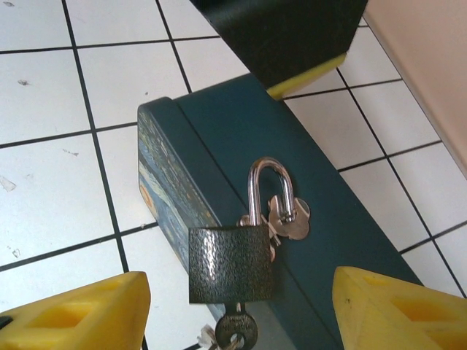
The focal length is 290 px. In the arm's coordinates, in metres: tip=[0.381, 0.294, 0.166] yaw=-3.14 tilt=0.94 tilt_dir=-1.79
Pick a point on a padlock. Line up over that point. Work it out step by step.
Padlock: at (232, 273)
Where the gripper would land: (228, 287)
Offset right in the picture ≈ 0.001 m
Offset up in the picture ≈ 0.005 m
Picture right, in the arm's axes = (cos(yaw), sin(yaw)) = (cos(-3.14), sin(-3.14)) = (-1.000, -0.002)
Picture up, in the arm's axes = (-sin(yaw), cos(yaw)) = (0.002, -1.000)
Move = offset right × picture right + offset up × picture up = 0.001 × (-1.000, -0.002) + 0.005 × (0.002, -1.000) = (-0.001, -0.005) m
New position = tip + move = (0.381, 0.294) + (-0.001, -0.005) = (0.380, 0.289) m
Distance to move = √((-0.001)² + (-0.005)²) = 0.005 m
Lined up to begin with (within 0.02 m)? 0.005 < 0.02, so yes
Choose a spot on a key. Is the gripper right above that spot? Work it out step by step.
Key: at (235, 335)
Where the gripper would land: (228, 287)
Offset right in the picture ≈ 0.005 m
Offset up in the picture ≈ -0.016 m
Picture right, in the arm's axes = (cos(yaw), sin(yaw)) = (cos(-3.14), sin(-3.14)) = (-1.000, -0.002)
Picture up, in the arm's axes = (-sin(yaw), cos(yaw)) = (0.002, -1.000)
Move = offset right × picture right + offset up × picture up = 0.005 × (-1.000, -0.002) + (-0.016) × (0.002, -1.000) = (-0.005, 0.016) m
New position = tip + move = (0.381, 0.294) + (-0.005, 0.016) = (0.376, 0.310) m
Distance to move = √((-0.005)² + 0.016²) = 0.017 m
Lined up (within 0.02 m)? 0.017 < 0.02, so yes
